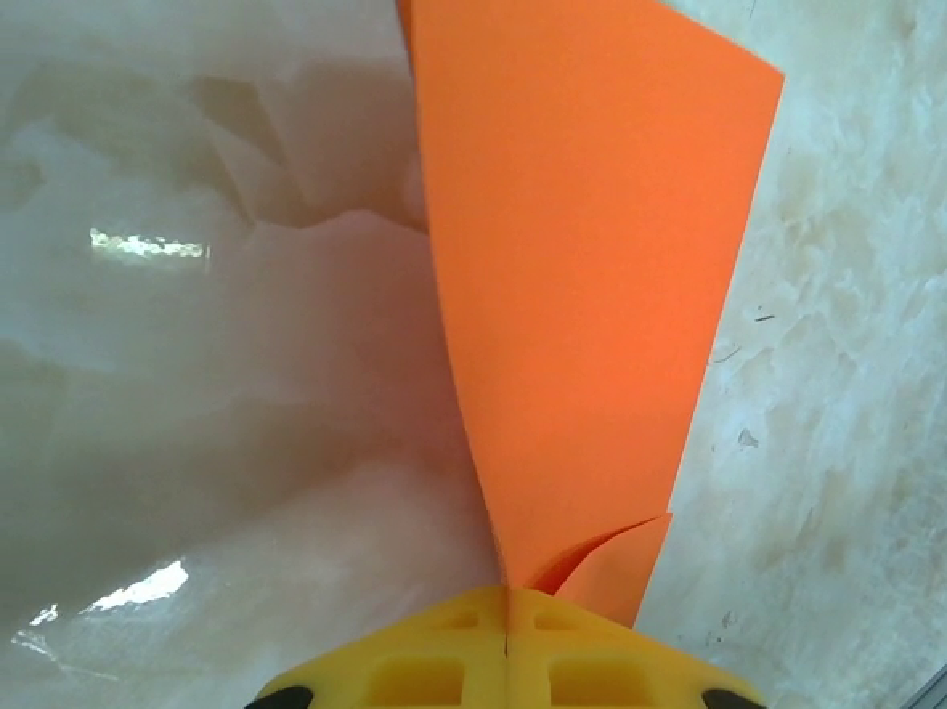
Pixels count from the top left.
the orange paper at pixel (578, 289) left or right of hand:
Right
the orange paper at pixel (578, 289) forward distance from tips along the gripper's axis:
69 mm
